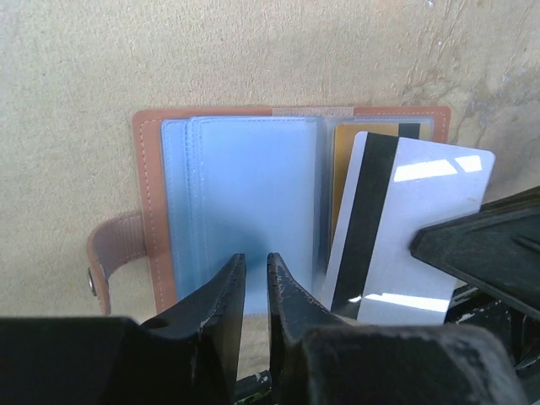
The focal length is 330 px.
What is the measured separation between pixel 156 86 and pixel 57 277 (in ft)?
0.29

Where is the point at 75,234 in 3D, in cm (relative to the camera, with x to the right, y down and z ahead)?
(-8.2, 1.2, 13.5)

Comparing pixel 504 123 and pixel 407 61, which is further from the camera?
pixel 504 123

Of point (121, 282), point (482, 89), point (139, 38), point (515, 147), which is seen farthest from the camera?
point (515, 147)

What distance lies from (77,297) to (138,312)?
27mm

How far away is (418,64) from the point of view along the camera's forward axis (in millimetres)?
169

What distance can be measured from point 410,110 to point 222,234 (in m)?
0.12

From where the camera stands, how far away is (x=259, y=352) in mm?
182

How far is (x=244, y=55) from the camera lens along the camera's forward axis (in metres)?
0.14

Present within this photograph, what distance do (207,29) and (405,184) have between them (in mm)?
102

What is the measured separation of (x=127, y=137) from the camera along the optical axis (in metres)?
0.13

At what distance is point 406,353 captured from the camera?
3.1 cm

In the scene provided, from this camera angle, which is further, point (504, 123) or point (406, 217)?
point (504, 123)

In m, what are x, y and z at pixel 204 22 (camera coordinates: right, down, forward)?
(-0.028, -0.073, 0.131)

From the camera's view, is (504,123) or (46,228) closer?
(46,228)

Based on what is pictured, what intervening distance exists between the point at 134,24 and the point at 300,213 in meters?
0.10

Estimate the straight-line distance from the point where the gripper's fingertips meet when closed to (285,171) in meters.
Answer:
0.04

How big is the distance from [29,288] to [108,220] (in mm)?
42

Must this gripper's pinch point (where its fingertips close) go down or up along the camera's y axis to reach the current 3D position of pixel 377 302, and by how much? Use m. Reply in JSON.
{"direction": "down", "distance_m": 0.019}

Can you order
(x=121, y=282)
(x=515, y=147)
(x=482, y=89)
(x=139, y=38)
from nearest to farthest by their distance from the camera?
(x=139, y=38), (x=121, y=282), (x=482, y=89), (x=515, y=147)

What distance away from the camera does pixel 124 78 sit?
126 millimetres

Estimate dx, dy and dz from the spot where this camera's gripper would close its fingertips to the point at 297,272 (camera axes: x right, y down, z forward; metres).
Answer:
(0.020, 0.008, 0.016)

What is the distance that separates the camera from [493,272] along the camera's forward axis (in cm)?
12.6

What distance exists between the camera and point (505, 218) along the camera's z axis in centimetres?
12.1

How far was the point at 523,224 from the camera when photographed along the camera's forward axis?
12.0 cm

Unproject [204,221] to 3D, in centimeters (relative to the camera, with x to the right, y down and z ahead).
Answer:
(-3.1, 0.7, 14.6)

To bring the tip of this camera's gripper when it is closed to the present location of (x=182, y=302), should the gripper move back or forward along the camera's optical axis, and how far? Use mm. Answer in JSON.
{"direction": "back", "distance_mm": 60}
